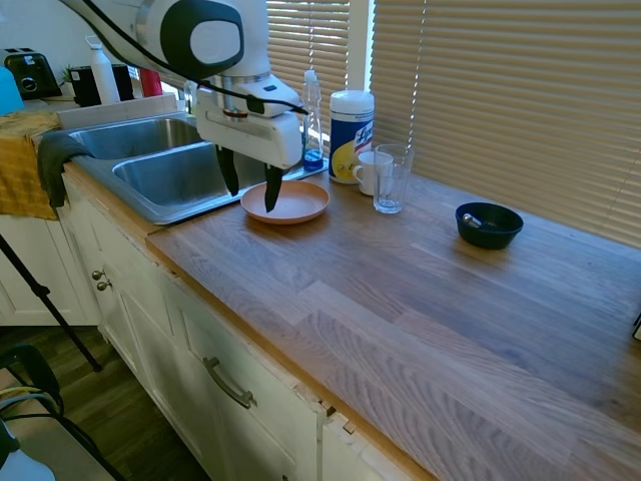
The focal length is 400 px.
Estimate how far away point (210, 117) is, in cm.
63.3
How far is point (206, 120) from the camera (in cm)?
63.9
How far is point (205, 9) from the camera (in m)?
0.437
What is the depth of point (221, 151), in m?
0.665
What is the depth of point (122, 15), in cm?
46.4
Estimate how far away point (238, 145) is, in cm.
62.1
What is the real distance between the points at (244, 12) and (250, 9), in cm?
1.0
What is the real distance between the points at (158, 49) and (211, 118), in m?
0.190
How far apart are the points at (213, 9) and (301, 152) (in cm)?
21.5
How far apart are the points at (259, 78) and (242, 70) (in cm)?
2.6
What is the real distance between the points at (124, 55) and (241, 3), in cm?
16.3
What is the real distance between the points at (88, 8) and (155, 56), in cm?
9.5
